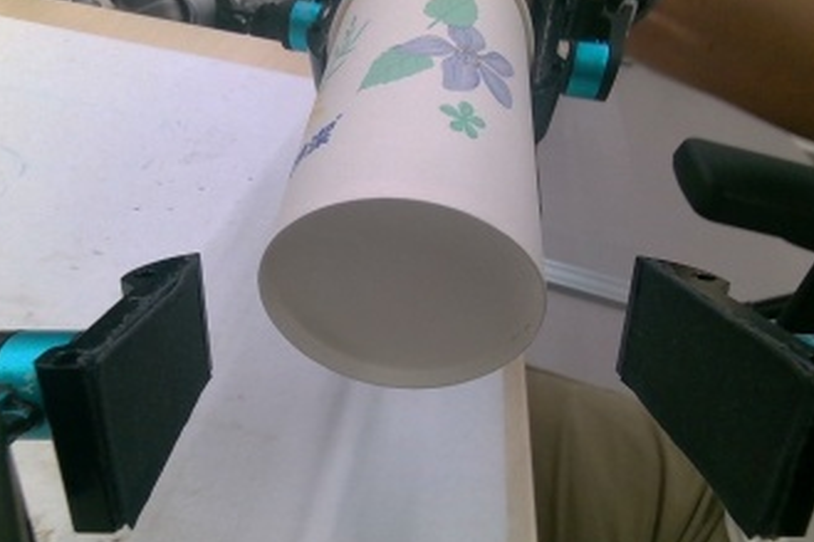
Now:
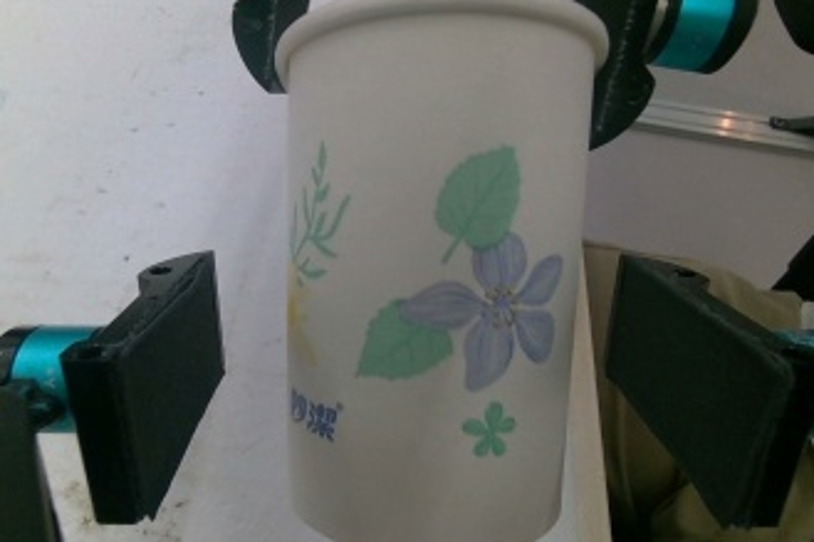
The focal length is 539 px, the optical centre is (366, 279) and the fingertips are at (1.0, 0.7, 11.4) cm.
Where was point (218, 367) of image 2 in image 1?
[205, 372]
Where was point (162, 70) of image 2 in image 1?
[170, 167]
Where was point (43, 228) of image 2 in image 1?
[35, 276]
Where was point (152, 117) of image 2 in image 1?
[154, 201]
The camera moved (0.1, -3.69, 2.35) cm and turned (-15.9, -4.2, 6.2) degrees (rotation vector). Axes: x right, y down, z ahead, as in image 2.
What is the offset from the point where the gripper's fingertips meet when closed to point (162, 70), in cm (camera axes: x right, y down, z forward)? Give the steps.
In image 1: (170, 167)
Lens distortion: small
Without the rotation = (170, 167) rotated by (15.9, 4.2, -6.2) degrees = (177, 25)
Parallax in y = 25 - 70 = -45 px
Pixels from centre = 25 - 279 = -254 px
Depth = (focal length · move down - pixels from centre · move ahead) / parallax = (539 · (-3.69) - (-254) · 2.35) / (-45) = (-1988.91 - (-596.9)) / (-45) = -1392.01 / (-45) = 30.9 cm
Right of the camera ≈ -11.8 cm
Down from the camera ≈ -12.1 cm
From the fingertips = (right, down, depth) - fingertips = (-11.8, -12.1, 30.9) - (1.0, 0.7, 11.4) = (-12.8, -12.8, 19.5) cm
Between the fingers? no
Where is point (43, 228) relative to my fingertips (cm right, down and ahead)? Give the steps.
In image 1: (35, 276)
Lens distortion: small
Without the rotation = (35, 276) rotated by (15.9, 4.2, -6.2) degrees = (72, 160)
Parallax in y = 160 - 228 = -68 px
Pixels from centre = 160 - 279 = -119 px
Depth = (focal length · move down - pixels from centre · move ahead) / parallax = (539 · (-3.69) - (-119) · 2.35) / (-68) = (-1988.91 - (-279.65)) / (-68) = -1709.26 / (-68) = 25.1 cm
Right of the camera ≈ -15.2 cm
Down from the camera ≈ -2.4 cm
From the fingertips = (right, down, depth) - fingertips = (-15.2, -2.4, 25.1) - (1.0, 0.7, 11.4) = (-16.2, -3.1, 13.7) cm
Between the fingers? no
